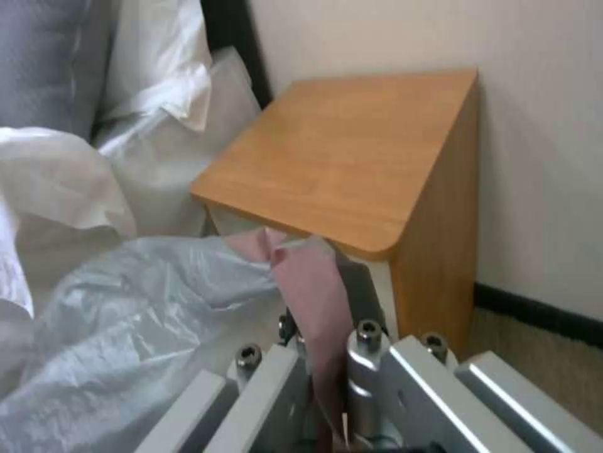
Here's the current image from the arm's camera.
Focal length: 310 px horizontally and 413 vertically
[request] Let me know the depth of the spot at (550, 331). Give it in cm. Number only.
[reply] 64.6
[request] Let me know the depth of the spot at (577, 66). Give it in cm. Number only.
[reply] 42.2
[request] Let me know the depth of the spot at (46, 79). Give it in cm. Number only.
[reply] 50.8
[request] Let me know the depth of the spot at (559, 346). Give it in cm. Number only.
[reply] 62.5
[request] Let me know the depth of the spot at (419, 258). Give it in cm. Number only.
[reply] 38.6
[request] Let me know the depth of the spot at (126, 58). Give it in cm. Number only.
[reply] 60.9
